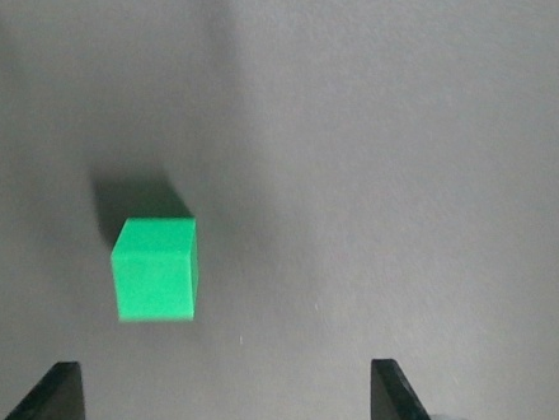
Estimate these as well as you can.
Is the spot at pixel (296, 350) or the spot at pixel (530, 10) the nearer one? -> The spot at pixel (530, 10)
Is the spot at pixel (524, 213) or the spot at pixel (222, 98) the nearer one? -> The spot at pixel (222, 98)
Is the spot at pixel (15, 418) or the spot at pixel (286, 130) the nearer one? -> The spot at pixel (15, 418)
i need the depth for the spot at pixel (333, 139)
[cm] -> 23.4 centimeters
